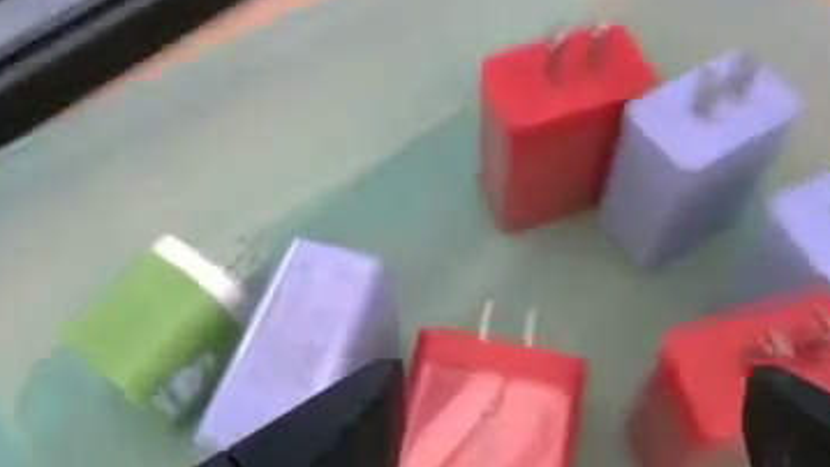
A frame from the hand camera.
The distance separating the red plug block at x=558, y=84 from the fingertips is 12.1 cm.
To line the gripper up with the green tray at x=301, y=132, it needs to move 8.1 cm to the left.
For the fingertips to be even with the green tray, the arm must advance 16.8 cm.
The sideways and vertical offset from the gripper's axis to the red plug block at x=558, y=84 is 0.5 cm to the right and 3.1 cm up.
